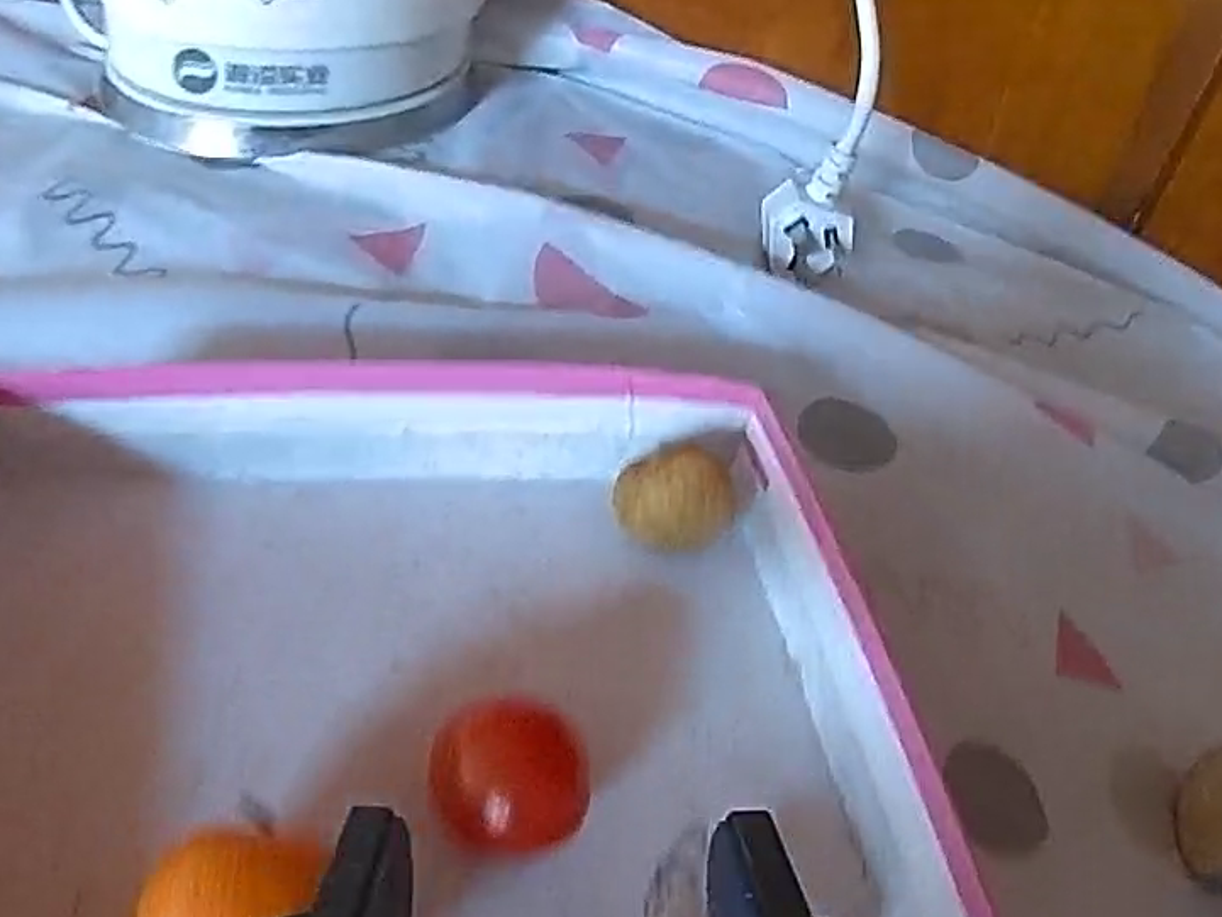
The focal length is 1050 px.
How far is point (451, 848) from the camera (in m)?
0.188
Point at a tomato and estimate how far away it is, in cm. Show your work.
Pixel: (511, 778)
Opposite edges: (429, 774), (587, 774)
Size in pixels = 587 - 429 = 158 px
Real size ~ 2.8 cm
Distance = focal length * real size / size in pixels = 1050 * 2.8 / 158 = 18.6 cm
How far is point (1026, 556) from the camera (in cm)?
28.1
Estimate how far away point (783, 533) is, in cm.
23.7
